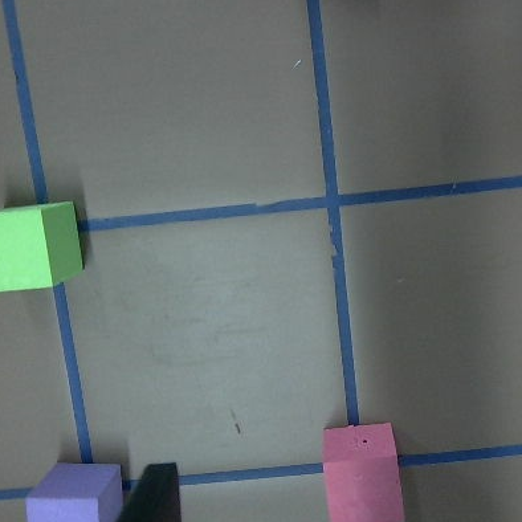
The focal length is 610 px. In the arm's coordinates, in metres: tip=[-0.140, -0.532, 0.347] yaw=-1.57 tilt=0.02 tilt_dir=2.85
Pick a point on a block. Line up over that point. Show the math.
Block: pixel (21, 249)
Going straight down, the gripper lands at: (334, 266)
Error right in the picture ≈ -0.233 m
Error up in the picture ≈ 0.026 m
Picture right, in the arm's axes = (cos(yaw), sin(yaw)) = (cos(-1.57), sin(-1.57)) = (0.001, -1.000)
Picture up, in the arm's axes = (-sin(yaw), cos(yaw)) = (1.000, 0.001)
Move = error right · picture right + error up · picture up = -0.233 · (0.001, -1.000) + 0.026 · (1.000, 0.001) = (0.026, 0.233) m
New position = tip + move = (-0.140, -0.532) + (0.026, 0.233) = (-0.114, -0.299) m
Distance to move = √(0.026² + 0.233²) = 0.234 m
Lined up before the move (within 0.02 m)? 0.234 ≥ 0.02, so no
